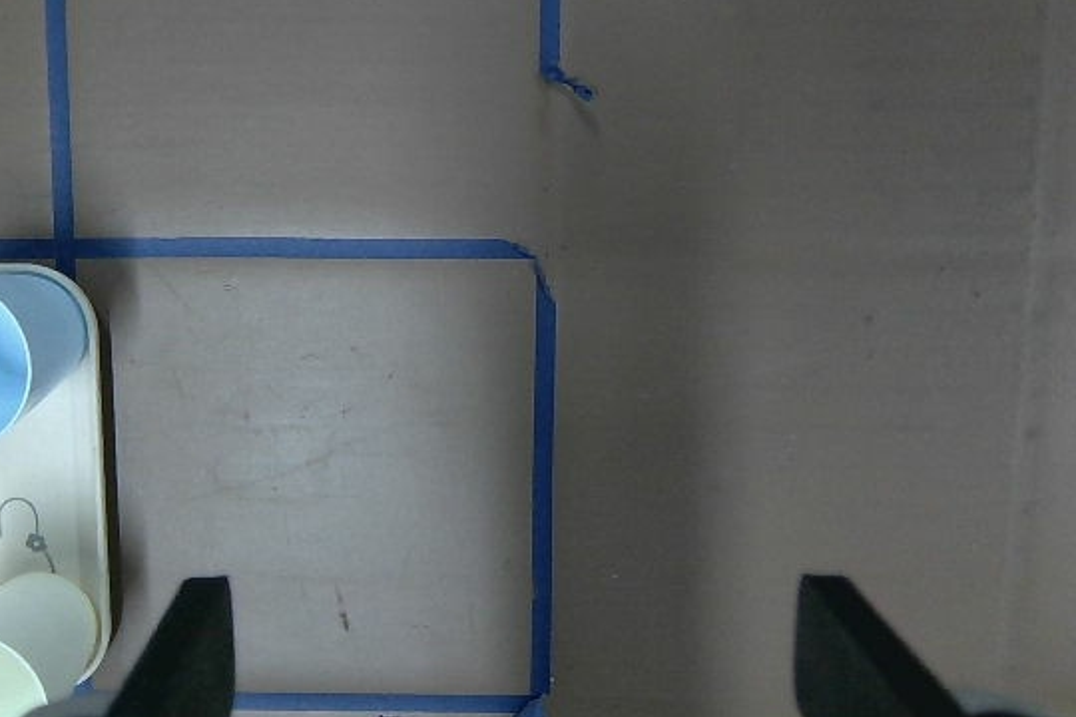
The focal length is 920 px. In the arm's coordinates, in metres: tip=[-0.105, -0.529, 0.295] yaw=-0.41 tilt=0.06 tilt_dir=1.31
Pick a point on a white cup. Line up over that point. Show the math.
White cup: at (14, 652)
Going straight down, the gripper lands at: (486, 342)
Error right in the image: about -0.208 m
Error up in the image: about -0.120 m
Image right, in the arm's axes = (cos(yaw), sin(yaw)) = (cos(-0.41), sin(-0.41)) = (0.917, -0.399)
Image up, in the arm's axes = (-sin(yaw), cos(yaw)) = (0.399, 0.917)
Move = error right * image right + error up * image up = -0.208 * (0.917, -0.399) + (-0.120) * (0.399, 0.917) = (-0.239, -0.027) m
Goal = tip + move = (-0.105, -0.529) + (-0.239, -0.027) = (-0.344, -0.556) m
Length of the move = sqrt((-0.239)^2 + (-0.027)^2) = 0.241 m
Already lined up (within 0.02 m)? 0.241 >= 0.02, so no
